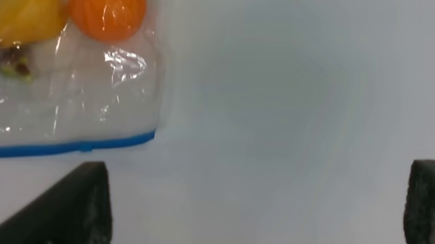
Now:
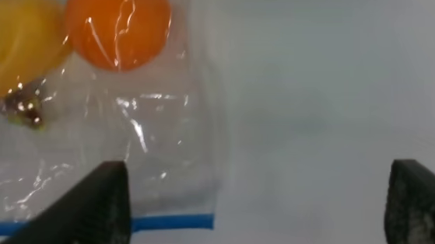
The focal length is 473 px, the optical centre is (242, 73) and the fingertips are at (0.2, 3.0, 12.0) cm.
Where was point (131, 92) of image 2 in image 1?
[106, 58]
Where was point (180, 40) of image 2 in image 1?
[151, 25]
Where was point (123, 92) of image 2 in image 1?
[99, 59]
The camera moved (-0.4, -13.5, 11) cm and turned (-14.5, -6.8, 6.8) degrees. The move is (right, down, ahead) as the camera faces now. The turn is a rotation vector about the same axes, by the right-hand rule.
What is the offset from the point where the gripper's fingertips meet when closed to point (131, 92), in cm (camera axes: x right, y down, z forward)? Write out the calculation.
Same point in image 1: (106, 58)
Lens distortion: small
With the camera's turn undone = (106, 58) rotated by (14.5, 6.8, -6.8) degrees = (153, -50)
Shift in y = -50 − 92 = -142 px
Pixels from centre = -50 − 73 = -123 px
Depth = (focal length × move down − pixels from centre × move ahead) / shift = (473 × (-13.5) − (-123) × 11) / (-142) = (-6385.5 − (-1353)) / (-142) = -5032.5 / (-142) = 35.4 cm
Right of the camera = (x − centre x) × depth / focal length = (131 − 242) × 35.4 / 473 = -8.3 cm
Down from the camera = (y − centre y) × depth / focal length = (92 − 73) × 35.4 / 473 = 1.4 cm
From the fingertips = (right, down, depth) − fingertips = (-8.3, 1.4, 35.4) − (0.2, 3.0, 12.0) = (-8.5, -1.6, 23.4) cm
Between the fingers? no
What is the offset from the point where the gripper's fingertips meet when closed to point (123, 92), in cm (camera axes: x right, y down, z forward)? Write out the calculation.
Same point in image 1: (99, 59)
Lens distortion: small
With the camera's turn undone = (99, 59) rotated by (14.5, 6.8, -6.8) degrees = (147, -48)
Shift in y = -48 − 92 = -140 px
Pixels from centre = -48 − 73 = -121 px
Depth = (focal length × move down − pixels from centre × move ahead) / shift = (473 × (-13.5) − (-121) × 11) / (-140) = (-6385.5 − (-1331)) / (-140) = -5054.5 / (-140) = 36.1 cm
Right of the camera = (x − centre x) × depth / focal length = (123 − 242) × 36.1 / 473 = -9.1 cm
Down from the camera = (y − centre y) × depth / focal length = (92 − 73) × 36.1 / 473 = 1.5 cm
From the fingertips = (right, down, depth) − fingertips = (-9.1, 1.5, 36.1) − (0.2, 3.0, 12.0) = (-9.3, -1.5, 24.1) cm
Between the fingers? no
